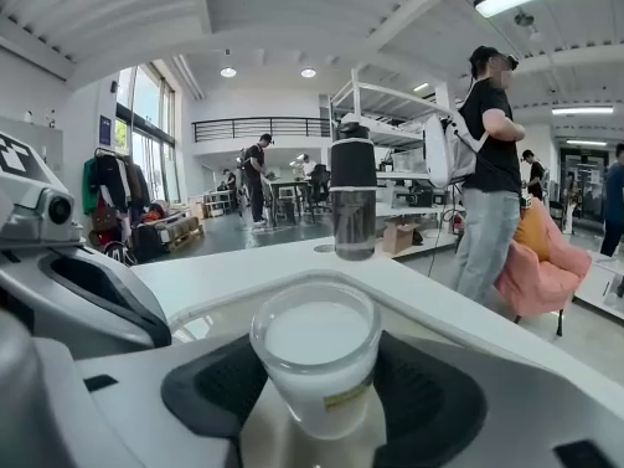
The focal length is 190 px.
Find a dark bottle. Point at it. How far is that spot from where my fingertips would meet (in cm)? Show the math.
Where the fingertips would meet: at (312, 328), depth ≈ 10.7 cm
Dark bottle: at (352, 204), depth ≈ 33.1 cm
Forward = object depth − fingertip depth = 33.1 − 10.7 = 22.4 cm
Right of the fingertips ≈ 5.9 cm
Down from the fingertips ≈ -11.8 cm
Straight-line distance = √(forward² + right² + down²) = √(22.4² + 5.9² + (-11.8)²) = 26.0 cm
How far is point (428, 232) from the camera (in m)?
2.673
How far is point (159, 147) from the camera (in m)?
3.951
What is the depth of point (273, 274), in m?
0.323
